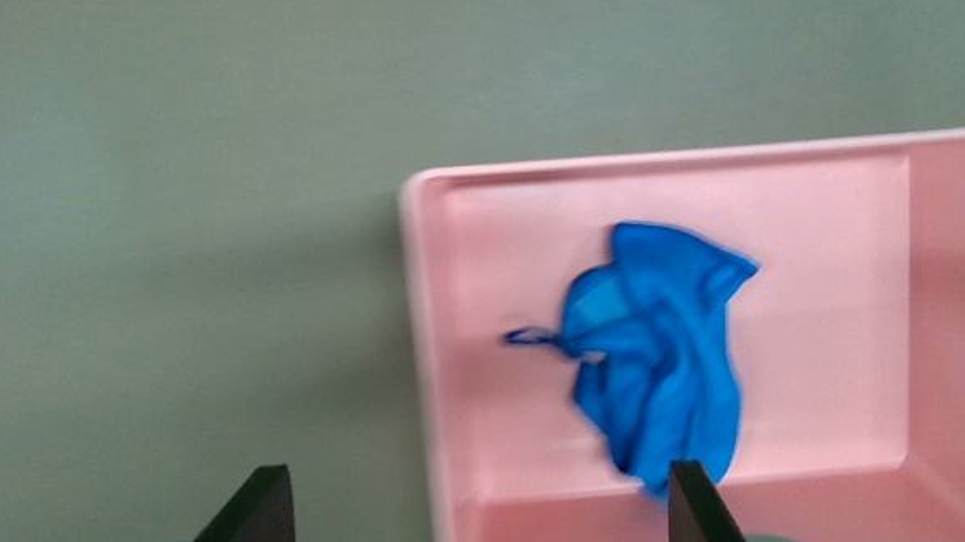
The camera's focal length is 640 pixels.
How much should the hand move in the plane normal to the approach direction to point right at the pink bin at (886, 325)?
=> right: 25.7 centimetres / down: 2.7 centimetres
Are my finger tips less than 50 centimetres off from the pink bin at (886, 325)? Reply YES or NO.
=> YES
